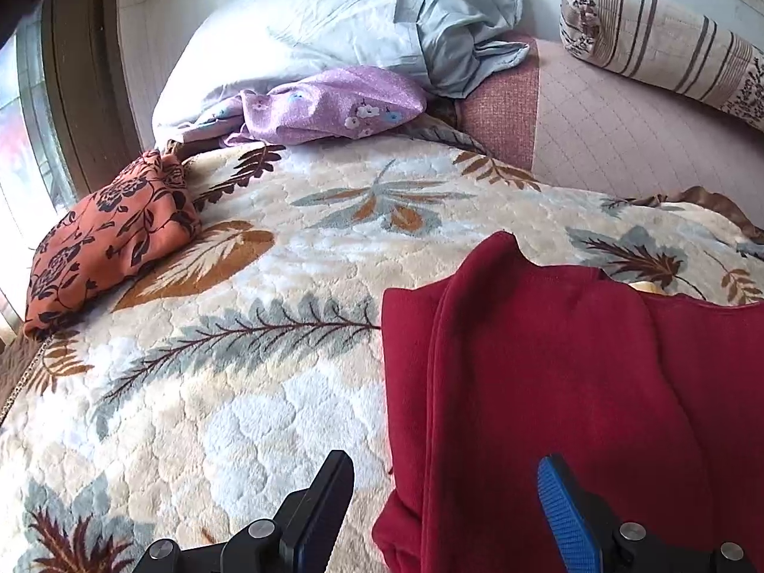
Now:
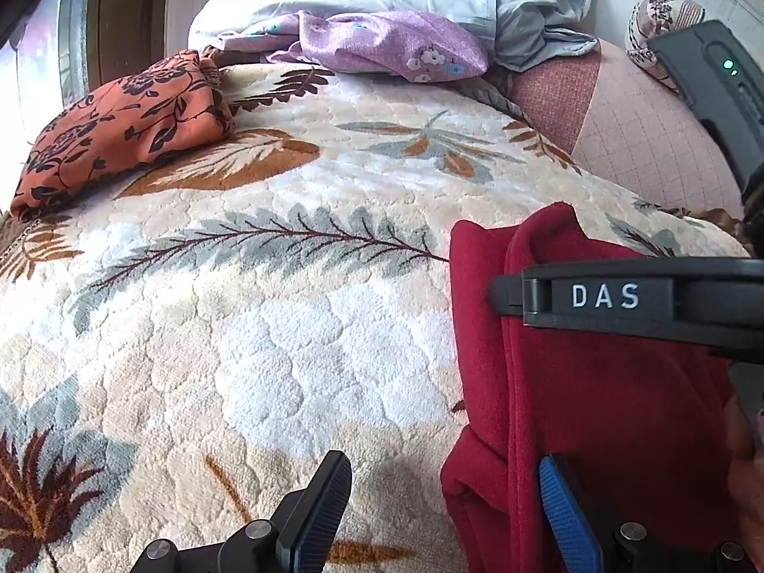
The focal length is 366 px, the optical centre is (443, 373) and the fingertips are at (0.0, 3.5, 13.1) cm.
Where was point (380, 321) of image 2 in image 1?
[326, 401]
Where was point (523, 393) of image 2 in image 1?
[437, 450]
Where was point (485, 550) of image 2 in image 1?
out of view
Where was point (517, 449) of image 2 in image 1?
[428, 503]
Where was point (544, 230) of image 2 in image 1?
[482, 271]
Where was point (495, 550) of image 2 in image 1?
out of view
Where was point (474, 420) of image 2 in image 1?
[397, 483]
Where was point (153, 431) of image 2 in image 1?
[164, 513]
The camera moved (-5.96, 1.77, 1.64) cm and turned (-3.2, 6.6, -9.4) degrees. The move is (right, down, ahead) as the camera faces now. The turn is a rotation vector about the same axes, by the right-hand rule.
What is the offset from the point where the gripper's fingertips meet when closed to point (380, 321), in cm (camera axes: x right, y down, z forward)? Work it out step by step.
In image 1: (326, 401)
Lens distortion: small
Without the rotation = (326, 401) rotated by (3.2, -6.6, 9.4) degrees = (276, 357)
Disparity in x = 276 - 380 = -104 px
Pixels from centre = 276 - 443 = -167 px
Depth = (focal length * move right - pixels from centre * move ahead) / disparity = (366 * (-5.96) - (-167) * 1.64) / (-104) = (-2181.36 - (-273.88)) / (-104) = -1907.48 / (-104) = 18.3 cm
Right of the camera = (x - centre x) * depth / focal length = (380 - 443) * 18.3 / 366 = -3.2 cm
Down from the camera = (y - centre y) * depth / focal length = (321 - 373) * 18.3 / 366 = -2.6 cm
From the fingertips = (right, down, depth) - fingertips = (-3.2, -2.6, 18.3) - (0.0, 3.5, 13.1) = (-3.2, -6.1, 5.2) cm
Would the fingertips close on that exact spot? no
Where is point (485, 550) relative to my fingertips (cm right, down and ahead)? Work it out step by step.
In image 1: out of view, so can't triangulate
Estimated depth ~ 12.1 cm
Right of the camera ~ 1.5 cm
Down from the camera ~ 6.4 cm
From the fingertips = (right, down, depth) - fingertips = (1.5, 6.4, 12.1) - (0.0, 3.5, 13.1) = (1.5, 2.9, -1.0) cm
Would the fingertips close on that exact spot? no
